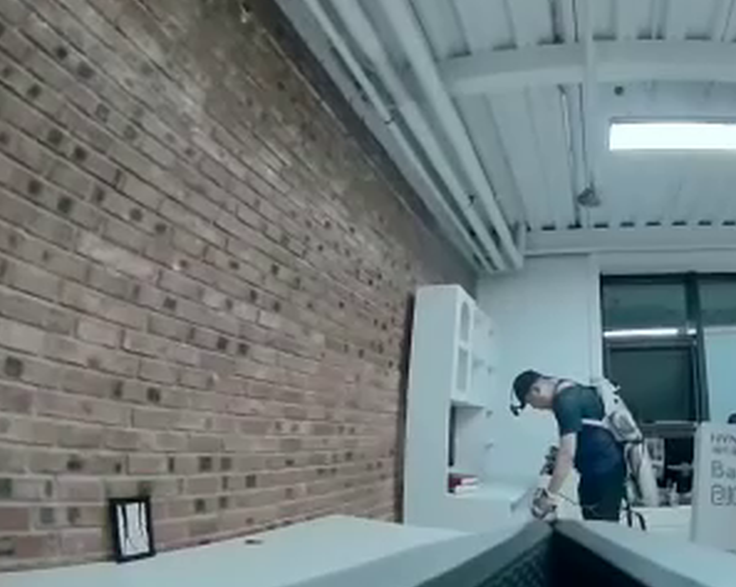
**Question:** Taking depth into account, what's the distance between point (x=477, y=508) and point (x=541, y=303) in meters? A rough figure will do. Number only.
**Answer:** 2.0

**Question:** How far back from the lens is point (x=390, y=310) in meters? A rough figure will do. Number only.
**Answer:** 2.1

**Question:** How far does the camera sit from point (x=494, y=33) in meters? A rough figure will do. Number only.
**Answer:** 1.7

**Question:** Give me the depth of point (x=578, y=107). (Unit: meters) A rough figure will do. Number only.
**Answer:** 1.9

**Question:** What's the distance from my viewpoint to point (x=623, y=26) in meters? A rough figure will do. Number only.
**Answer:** 1.3

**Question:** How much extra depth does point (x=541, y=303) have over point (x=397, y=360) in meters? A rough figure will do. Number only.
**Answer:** 0.9

